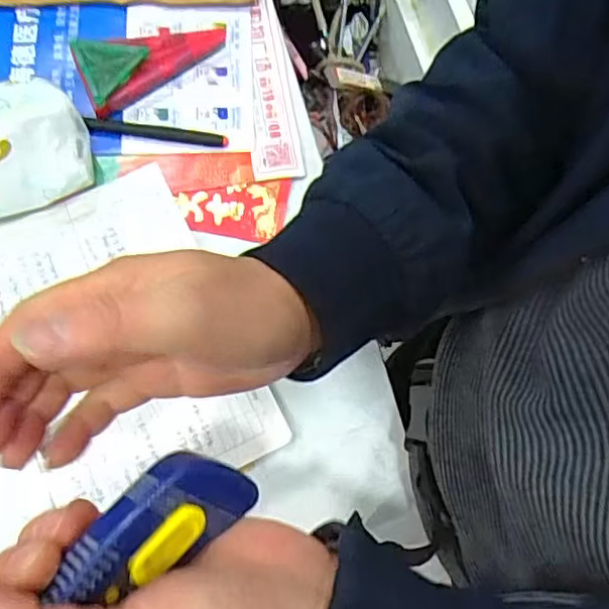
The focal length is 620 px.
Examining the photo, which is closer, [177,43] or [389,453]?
[389,453]

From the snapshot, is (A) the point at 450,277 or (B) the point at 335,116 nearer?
(A) the point at 450,277

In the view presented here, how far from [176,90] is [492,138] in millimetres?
352

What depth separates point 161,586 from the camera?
0.628 feet

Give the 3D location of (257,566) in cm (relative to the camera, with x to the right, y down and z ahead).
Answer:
(-1.6, 8.9, 20.7)

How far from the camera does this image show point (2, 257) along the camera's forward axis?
489 millimetres

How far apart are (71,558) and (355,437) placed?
302 mm

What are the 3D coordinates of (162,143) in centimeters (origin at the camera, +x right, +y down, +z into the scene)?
(-12.4, -13.9, 53.2)

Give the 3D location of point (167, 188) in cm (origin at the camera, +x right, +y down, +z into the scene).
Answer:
(-11.8, -9.9, 52.4)

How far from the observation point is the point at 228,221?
0.53 metres

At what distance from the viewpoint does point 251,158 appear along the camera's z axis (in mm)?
542

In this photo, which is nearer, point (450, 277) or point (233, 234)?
point (450, 277)

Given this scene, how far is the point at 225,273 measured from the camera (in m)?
0.24

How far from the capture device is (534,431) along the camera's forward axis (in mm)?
264

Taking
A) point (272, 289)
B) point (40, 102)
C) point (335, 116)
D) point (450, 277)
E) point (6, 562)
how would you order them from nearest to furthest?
point (6, 562), point (272, 289), point (450, 277), point (40, 102), point (335, 116)

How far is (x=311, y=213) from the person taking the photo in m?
0.29

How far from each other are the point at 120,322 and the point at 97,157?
36.1 centimetres

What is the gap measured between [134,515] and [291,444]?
26.9cm

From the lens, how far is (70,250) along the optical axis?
0.50 metres

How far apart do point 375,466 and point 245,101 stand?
33.8 cm

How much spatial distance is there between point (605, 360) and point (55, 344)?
8.05 inches

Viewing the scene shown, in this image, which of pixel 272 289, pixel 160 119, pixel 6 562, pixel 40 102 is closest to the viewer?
pixel 6 562

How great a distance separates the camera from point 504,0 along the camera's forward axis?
32.6cm
